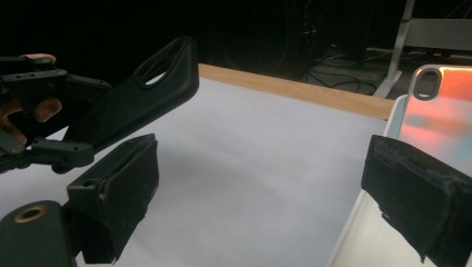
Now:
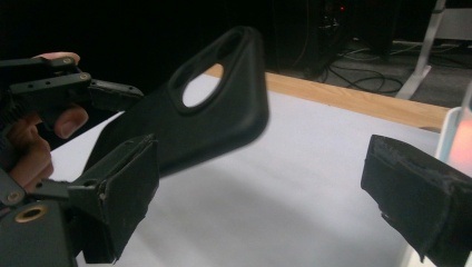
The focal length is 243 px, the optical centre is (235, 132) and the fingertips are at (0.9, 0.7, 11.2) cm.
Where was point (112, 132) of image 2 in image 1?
[86, 115]
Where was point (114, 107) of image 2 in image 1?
[86, 96]
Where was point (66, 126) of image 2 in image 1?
[44, 112]
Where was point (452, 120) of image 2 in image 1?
[401, 106]
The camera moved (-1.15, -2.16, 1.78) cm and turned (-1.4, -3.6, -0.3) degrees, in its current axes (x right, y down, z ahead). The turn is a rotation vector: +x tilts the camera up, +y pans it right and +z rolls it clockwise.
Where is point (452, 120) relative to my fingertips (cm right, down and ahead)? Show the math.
Match in image 1: (401, 106)
Lens distortion: small
Corrected for the turn = (401, 106) rotated by (1.4, 3.6, 0.3) degrees = (425, 100)
Shift in x = 425 - 452 = -27 px
Pixels from centre = 425 - 235 = 190 px
Depth = (focal length * move right - pixels from centre * move ahead) / shift = (243 * (-1.15) - 190 * 1.78) / (-27) = (-279.45 - 338.2) / (-27) = -617.65 / (-27) = 22.9 cm
Right of the camera ~ 20.7 cm
Down from the camera ~ -1.2 cm
From the fingertips = (right, down, depth) - fingertips = (20.7, -1.2, 22.9) - (0.9, 0.7, 11.2) = (19.8, -1.9, 11.7) cm
If I closed now, would that point be between the fingertips? no
